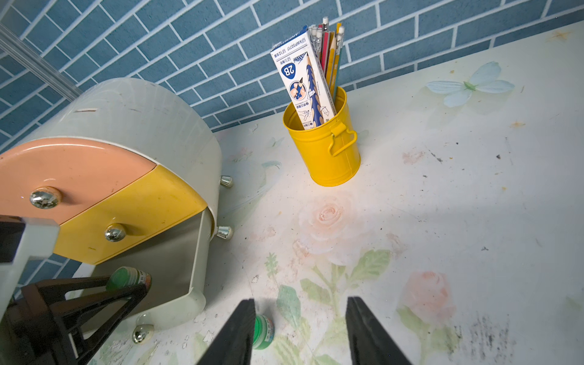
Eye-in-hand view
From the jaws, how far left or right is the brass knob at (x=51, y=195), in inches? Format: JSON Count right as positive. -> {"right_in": -10.5}
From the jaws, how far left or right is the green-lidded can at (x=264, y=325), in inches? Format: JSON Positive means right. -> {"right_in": -1.5}
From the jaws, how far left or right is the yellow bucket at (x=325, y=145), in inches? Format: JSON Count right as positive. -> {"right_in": 1.6}
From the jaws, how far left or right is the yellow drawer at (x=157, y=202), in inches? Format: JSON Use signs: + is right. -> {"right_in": -7.2}
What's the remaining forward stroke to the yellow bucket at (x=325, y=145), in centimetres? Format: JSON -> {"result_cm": 21.8}
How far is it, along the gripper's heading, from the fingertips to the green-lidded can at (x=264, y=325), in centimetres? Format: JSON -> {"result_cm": 8.8}
